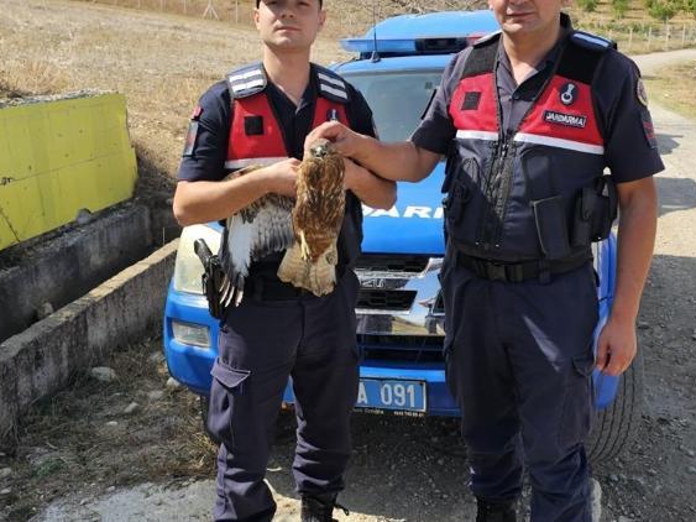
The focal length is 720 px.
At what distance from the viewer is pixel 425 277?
110 inches

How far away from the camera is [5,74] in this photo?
6102mm

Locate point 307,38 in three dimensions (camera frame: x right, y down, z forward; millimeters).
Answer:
(-117, -640, 2080)

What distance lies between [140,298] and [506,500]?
288 centimetres

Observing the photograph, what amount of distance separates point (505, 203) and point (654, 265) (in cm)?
428

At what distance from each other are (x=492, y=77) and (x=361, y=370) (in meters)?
1.21

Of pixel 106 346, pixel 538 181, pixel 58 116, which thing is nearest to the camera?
pixel 538 181

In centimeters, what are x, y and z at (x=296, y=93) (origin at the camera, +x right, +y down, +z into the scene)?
(-16, -50, 217)

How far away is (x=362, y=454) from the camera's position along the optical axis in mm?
3254

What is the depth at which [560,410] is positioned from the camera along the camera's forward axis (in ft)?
6.80

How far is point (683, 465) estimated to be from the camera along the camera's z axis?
10.5ft

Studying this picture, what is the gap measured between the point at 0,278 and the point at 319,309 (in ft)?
9.56

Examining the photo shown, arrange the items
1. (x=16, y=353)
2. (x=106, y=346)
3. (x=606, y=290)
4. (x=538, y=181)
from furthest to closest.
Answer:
(x=106, y=346)
(x=16, y=353)
(x=606, y=290)
(x=538, y=181)

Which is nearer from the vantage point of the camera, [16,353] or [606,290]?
[606,290]

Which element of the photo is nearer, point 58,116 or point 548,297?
point 548,297

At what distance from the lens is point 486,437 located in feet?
7.63

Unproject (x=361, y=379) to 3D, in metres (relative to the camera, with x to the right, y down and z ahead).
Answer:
(0.05, 0.45, 2.73)

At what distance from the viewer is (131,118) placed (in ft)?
27.5

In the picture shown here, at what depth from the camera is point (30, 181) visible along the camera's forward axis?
4915mm

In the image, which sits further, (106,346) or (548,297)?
(106,346)

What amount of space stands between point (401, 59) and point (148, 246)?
2.86 m

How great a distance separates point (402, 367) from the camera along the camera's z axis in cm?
275

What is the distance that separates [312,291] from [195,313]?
1.00m
